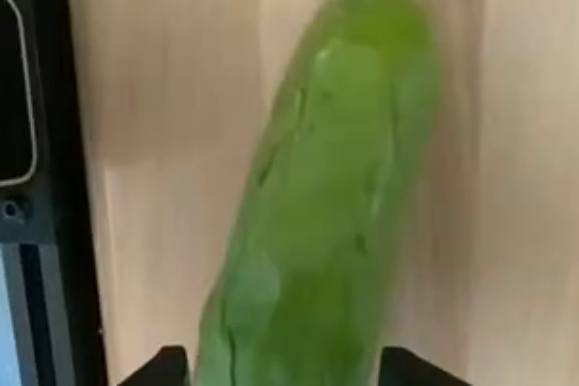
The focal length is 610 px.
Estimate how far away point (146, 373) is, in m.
0.089
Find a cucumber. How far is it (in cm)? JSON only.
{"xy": [316, 272], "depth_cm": 10.6}
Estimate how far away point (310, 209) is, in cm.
10.4
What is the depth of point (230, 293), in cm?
11.0
